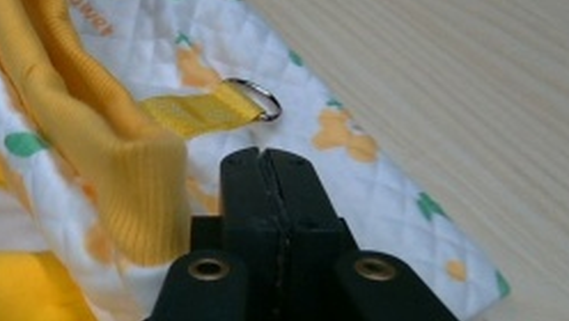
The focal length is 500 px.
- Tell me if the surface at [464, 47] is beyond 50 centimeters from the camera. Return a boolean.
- False
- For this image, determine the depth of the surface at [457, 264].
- 16.5 centimeters
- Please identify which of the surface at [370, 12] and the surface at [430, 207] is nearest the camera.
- The surface at [430, 207]
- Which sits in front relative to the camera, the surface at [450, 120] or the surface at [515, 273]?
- The surface at [515, 273]
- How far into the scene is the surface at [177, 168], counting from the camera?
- 9.0 centimeters
